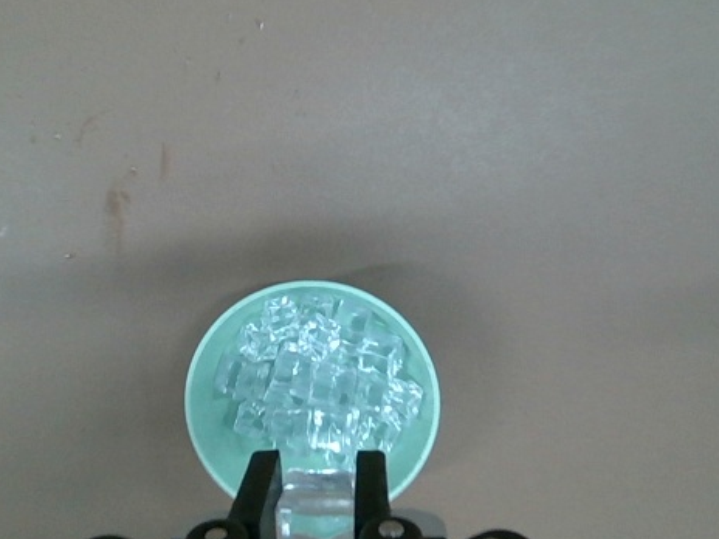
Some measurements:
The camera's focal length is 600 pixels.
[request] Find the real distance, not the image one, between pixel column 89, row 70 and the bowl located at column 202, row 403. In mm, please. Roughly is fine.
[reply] 201 mm
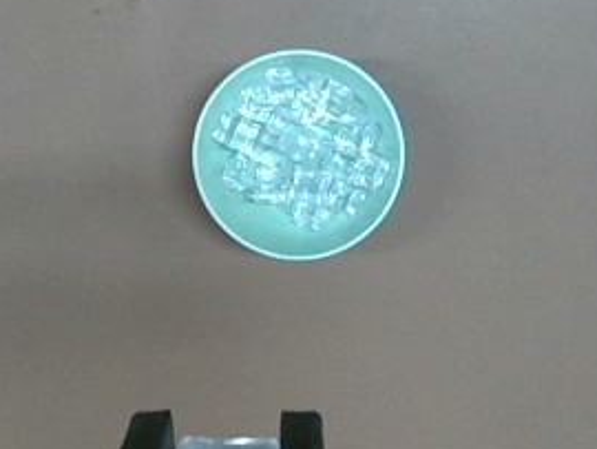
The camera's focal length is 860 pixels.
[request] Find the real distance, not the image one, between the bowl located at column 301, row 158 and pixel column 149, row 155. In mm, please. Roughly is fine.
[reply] 108 mm
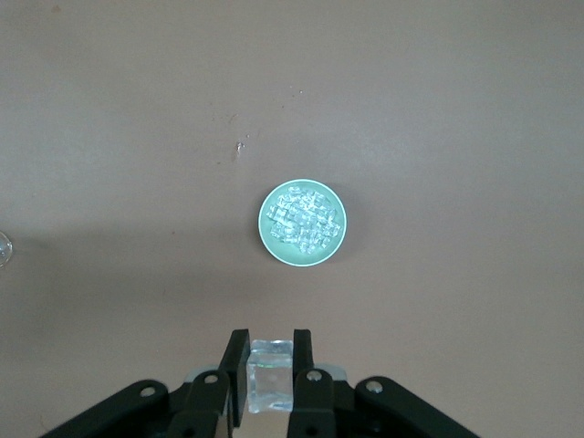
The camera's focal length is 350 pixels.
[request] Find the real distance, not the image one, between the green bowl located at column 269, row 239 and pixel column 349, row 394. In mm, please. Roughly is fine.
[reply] 457 mm
